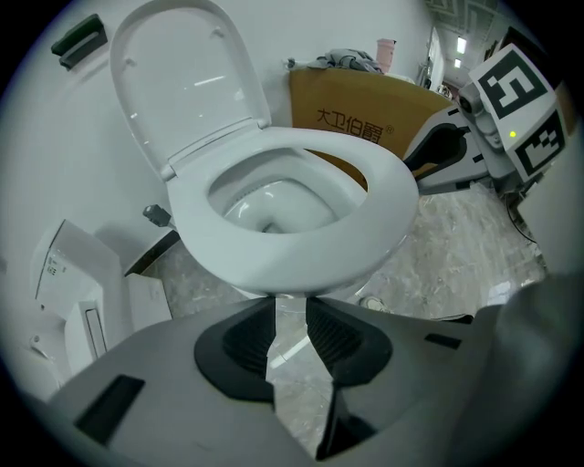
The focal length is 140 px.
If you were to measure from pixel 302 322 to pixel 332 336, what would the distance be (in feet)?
1.794

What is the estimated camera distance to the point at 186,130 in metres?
0.283

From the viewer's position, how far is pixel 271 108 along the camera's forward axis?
1.978 feet

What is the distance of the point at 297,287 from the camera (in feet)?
0.303

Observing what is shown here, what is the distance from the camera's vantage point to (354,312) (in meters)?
0.064

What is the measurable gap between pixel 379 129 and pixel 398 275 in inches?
26.10

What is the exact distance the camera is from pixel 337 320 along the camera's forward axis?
0.063 metres

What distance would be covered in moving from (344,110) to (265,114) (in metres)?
0.348

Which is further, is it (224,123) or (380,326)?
(224,123)

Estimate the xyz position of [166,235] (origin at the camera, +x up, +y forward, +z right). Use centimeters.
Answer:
(-2.3, 68.8, -78.0)

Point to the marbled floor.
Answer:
(302, 400)

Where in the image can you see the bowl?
(264, 205)

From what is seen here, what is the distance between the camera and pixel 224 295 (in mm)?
597

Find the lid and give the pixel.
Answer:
(183, 81)

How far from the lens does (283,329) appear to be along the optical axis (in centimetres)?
50.1

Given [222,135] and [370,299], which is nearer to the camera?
[222,135]

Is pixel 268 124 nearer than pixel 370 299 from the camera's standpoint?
Yes

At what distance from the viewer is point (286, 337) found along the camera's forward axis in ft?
1.585

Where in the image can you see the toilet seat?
(388, 196)

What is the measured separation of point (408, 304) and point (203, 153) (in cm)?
100.5

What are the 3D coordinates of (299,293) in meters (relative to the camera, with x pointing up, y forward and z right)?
(-0.044, 0.093, 0.006)
